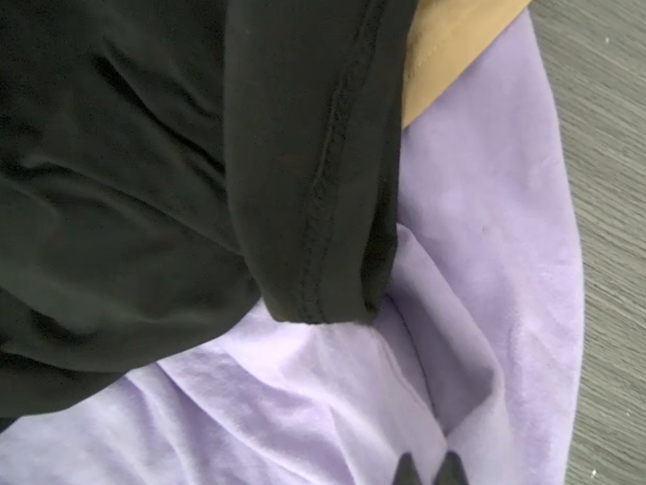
(1) Depth check: which is nearer the camera, pixel column 64, row 294 or pixel column 405, row 85?
Solution: pixel column 405, row 85
(2) Camera-to-pixel column 605, row 386 range? Answer in centimeters.
Solution: ~16.0 cm
(3) Say the depth of pixel column 429, row 196. Answer in centimeters.
Solution: ~13.9 cm
(4) Pixel column 289, row 202 is it farther from camera than pixel column 20, row 181? True or false?
Solution: false
(5) how far away is pixel column 87, row 82 from the camera in this shot
Answer in centimeters.
Solution: ~15.4 cm
(6) Distance, pixel column 20, row 181 to pixel column 429, row 196? Answer in centimeters.
Solution: ~13.2 cm
